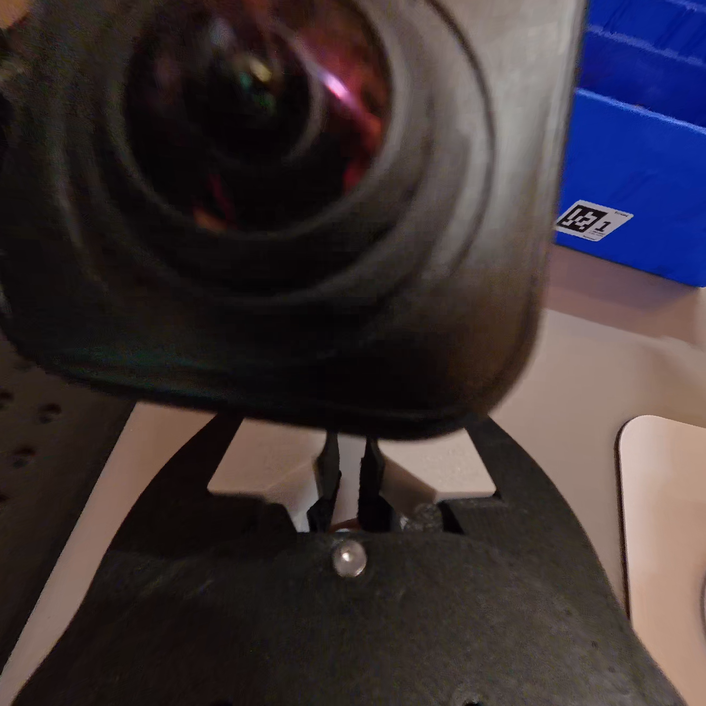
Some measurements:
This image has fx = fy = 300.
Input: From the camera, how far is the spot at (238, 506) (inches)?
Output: It's 2.4 in away.
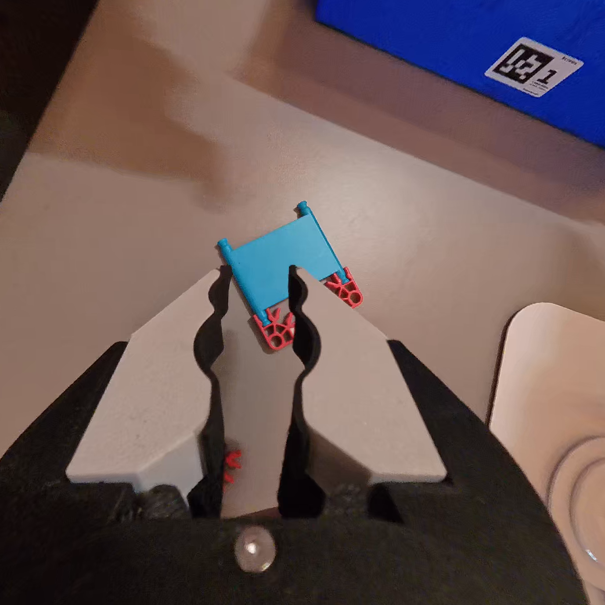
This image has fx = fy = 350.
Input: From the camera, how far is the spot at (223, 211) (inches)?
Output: It's 8.0 in away.
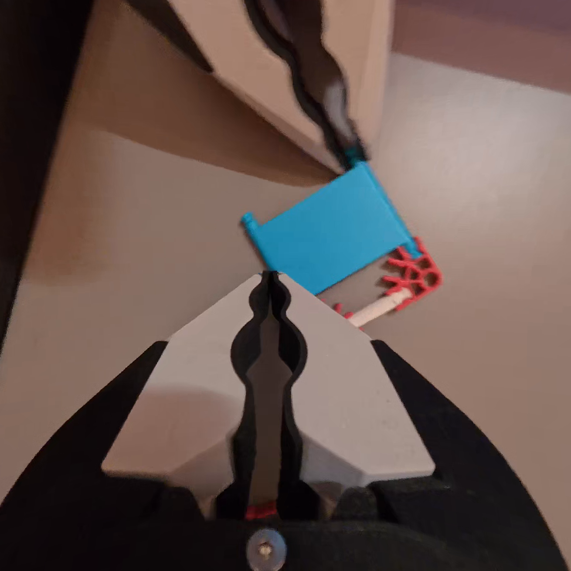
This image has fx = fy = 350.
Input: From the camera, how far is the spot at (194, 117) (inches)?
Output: It's 6.6 in away.
